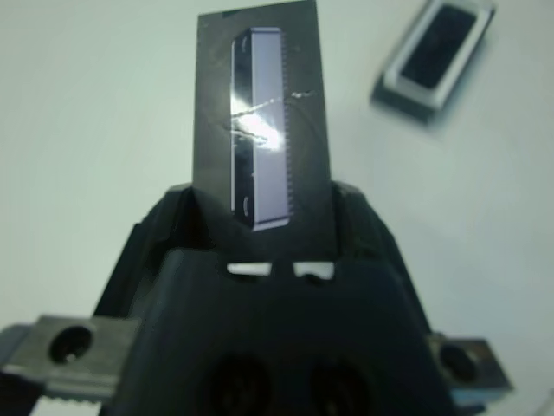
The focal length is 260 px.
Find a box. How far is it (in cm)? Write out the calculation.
Location: (262, 173)
Endpoints: (193, 140), (325, 129)
Size in pixels = sqrt((325 - 193)^2 + (140 - 129)^2) = 132 px
True size ≈ 5.4 cm
Depth = focal length * true size / size in pixels = 260 * 5.4 / 132 = 10.6 cm
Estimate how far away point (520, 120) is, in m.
0.176
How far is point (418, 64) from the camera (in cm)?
17.4
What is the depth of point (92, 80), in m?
0.236
